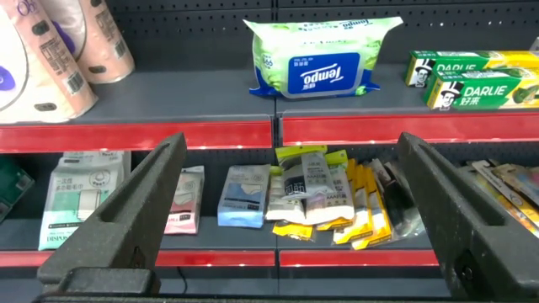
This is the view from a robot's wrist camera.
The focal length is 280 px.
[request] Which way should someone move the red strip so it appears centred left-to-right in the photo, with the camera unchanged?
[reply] right
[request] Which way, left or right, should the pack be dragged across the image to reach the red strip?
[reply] left
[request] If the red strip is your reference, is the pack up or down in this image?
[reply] down
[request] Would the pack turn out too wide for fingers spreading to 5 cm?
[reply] yes
